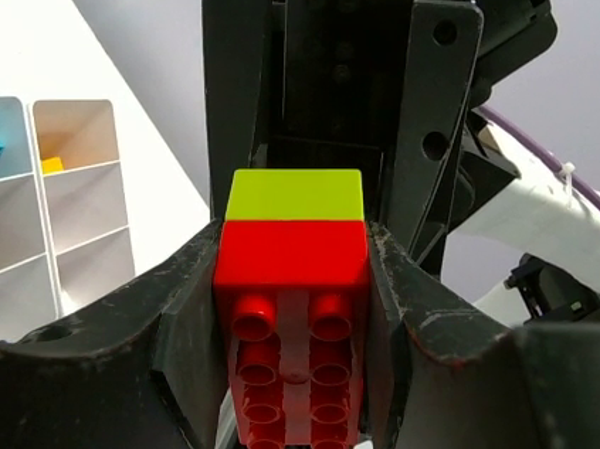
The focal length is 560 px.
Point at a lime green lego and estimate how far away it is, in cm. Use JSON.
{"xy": [264, 193], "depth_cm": 13.1}
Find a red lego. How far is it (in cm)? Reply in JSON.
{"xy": [292, 278], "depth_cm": 11.0}
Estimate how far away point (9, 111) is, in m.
0.363
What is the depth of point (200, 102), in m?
0.818
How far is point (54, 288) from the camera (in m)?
0.377
